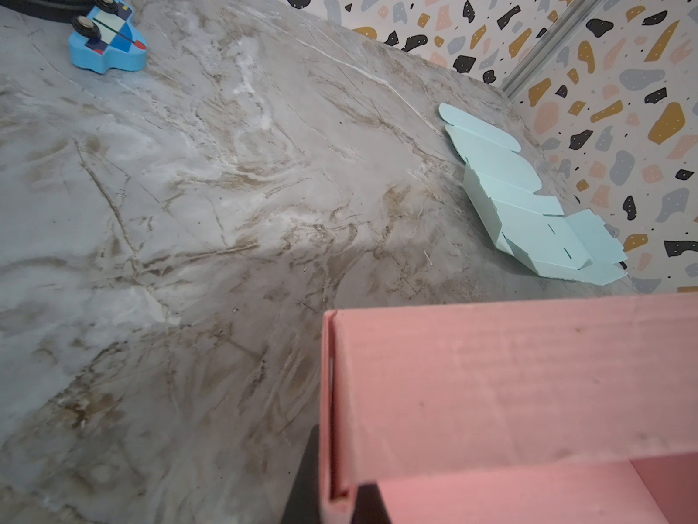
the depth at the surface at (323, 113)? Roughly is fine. 35 cm
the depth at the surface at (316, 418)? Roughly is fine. 19 cm
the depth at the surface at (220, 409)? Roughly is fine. 17 cm
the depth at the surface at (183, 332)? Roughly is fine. 17 cm
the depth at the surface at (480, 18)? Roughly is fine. 61 cm
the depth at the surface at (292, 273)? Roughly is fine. 23 cm
